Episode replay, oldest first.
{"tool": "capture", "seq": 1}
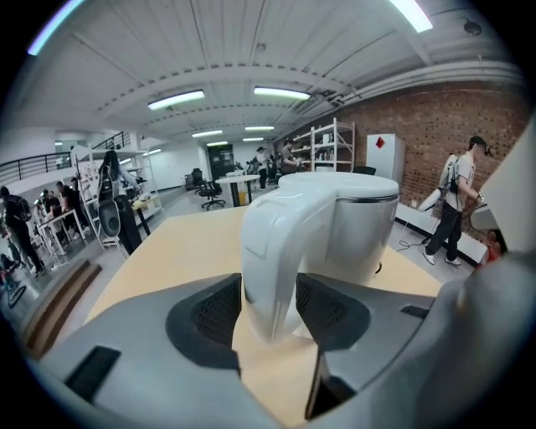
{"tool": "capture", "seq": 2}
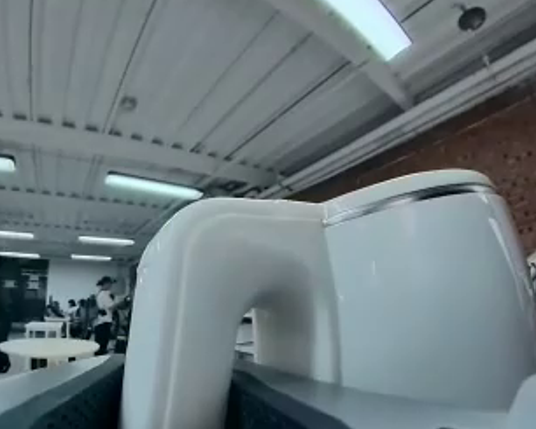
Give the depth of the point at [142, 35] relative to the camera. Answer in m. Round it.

1.5 metres.

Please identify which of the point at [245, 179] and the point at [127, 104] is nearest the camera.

The point at [127, 104].

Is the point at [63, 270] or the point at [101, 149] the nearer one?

The point at [101, 149].

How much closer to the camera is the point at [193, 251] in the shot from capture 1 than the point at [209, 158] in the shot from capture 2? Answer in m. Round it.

2.7 metres.

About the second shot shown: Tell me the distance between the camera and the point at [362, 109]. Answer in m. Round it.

2.8 metres.

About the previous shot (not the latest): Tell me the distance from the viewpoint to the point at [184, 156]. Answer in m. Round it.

5.1 metres.

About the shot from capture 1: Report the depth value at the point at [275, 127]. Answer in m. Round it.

5.1 metres.

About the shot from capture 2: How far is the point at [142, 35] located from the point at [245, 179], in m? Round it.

2.3 metres.

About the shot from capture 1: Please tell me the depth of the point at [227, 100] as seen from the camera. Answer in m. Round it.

2.7 metres.

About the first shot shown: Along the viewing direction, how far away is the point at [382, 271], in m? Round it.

0.3 metres.

